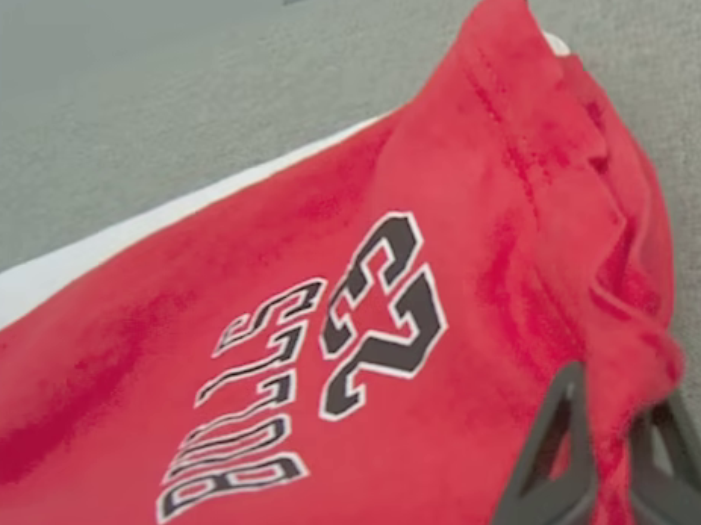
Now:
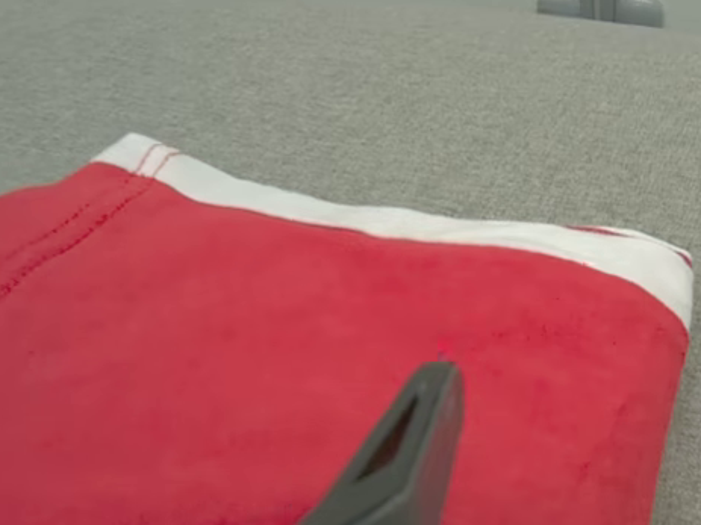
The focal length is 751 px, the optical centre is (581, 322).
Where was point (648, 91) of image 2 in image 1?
[248, 80]
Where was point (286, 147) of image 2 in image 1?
out of view
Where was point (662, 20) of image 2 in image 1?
out of view
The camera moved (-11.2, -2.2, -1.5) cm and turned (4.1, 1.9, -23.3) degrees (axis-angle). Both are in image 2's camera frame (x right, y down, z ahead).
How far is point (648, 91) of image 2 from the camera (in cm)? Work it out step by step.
Same point in image 1: (248, 80)
Lens distortion: small
Corrected for the turn = (248, 80) rotated by (-4.1, -1.9, 23.3) degrees = (339, 20)
Disparity in x = 339 - 648 = -309 px
Pixels from centre = 339 - 581 = -242 px
Depth = (focal length × move right - pixels from centre × move ahead) / disparity = (751 × (-11.2) - (-242) × (-1.5)) / (-309) = (-8411.2 - 363) / (-309) = -8774.2 / (-309) = 28.4 cm
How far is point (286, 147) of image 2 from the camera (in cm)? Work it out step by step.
Same point in image 1: out of view, so can't triangulate
Estimated depth ≈ 25.4 cm
